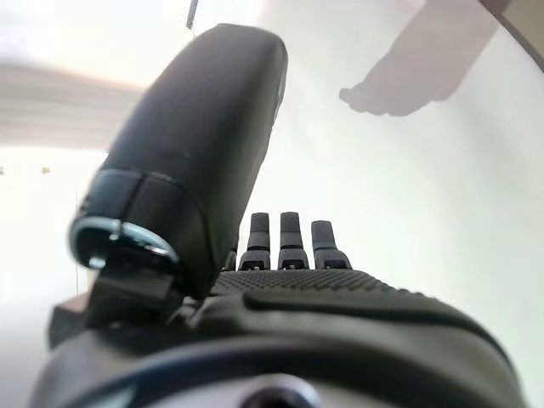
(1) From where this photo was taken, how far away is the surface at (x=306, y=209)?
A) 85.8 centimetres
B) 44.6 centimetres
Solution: B
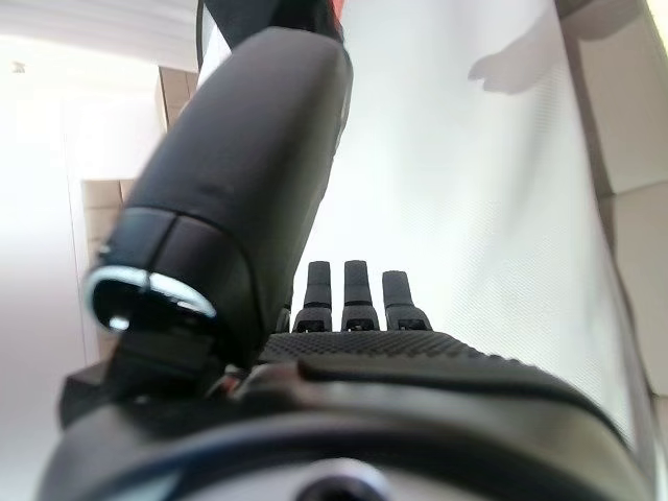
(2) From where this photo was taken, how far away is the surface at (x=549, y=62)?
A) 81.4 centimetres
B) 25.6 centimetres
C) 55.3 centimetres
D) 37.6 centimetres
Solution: D
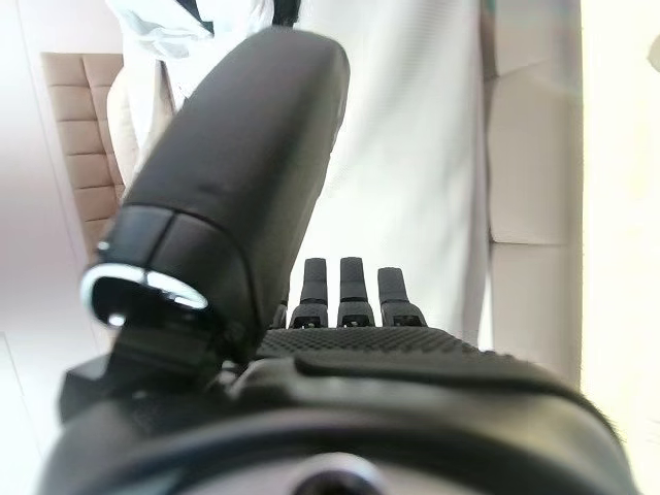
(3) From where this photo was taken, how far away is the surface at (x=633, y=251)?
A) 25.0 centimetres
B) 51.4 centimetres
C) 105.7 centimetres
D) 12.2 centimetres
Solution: B
